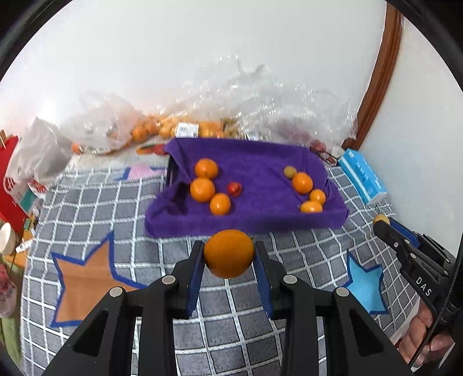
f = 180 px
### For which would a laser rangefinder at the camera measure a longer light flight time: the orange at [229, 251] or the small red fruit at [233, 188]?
The small red fruit

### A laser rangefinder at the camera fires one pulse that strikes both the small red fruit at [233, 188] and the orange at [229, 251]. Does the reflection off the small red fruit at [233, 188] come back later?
Yes

